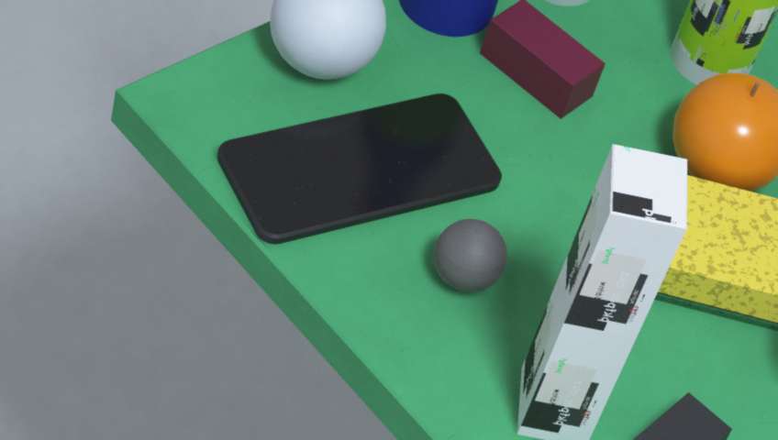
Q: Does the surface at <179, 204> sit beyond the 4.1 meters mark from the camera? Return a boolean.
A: False
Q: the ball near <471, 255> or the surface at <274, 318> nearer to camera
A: The ball near <471, 255>
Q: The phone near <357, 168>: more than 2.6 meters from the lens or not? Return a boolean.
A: False
